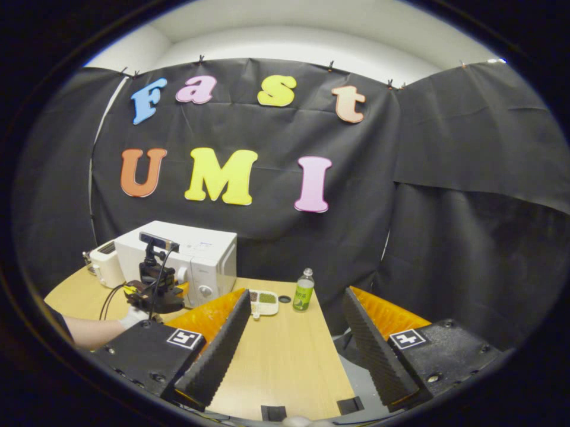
In terms of depth, which comes first from the camera: the spot at pixel (326, 317) or the spot at pixel (279, 134)?
(A) the spot at pixel (279, 134) (B) the spot at pixel (326, 317)
A
How much is the distance from the spot at pixel (199, 132) to the spot at pixel (342, 190)?
(A) 81.8 cm (B) 42.7 cm (C) 22.3 cm (D) 156.7 cm
A
What's the camera's distance to the spot at pixel (293, 318)?
(A) 58.1 cm (B) 357.9 cm (C) 195.3 cm (D) 106.5 cm
A
